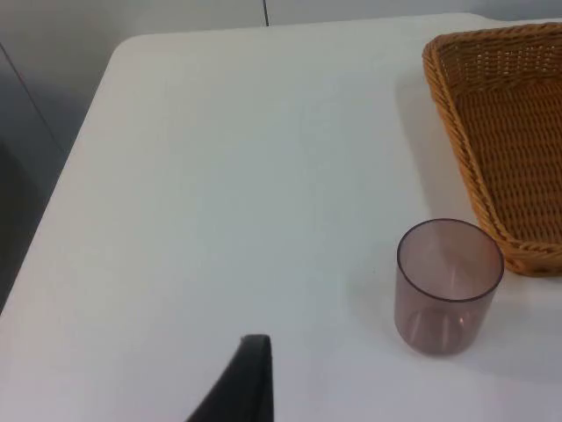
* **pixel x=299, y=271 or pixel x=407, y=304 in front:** pixel x=407, y=304
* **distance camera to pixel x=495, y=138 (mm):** 566
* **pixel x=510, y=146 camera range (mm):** 557
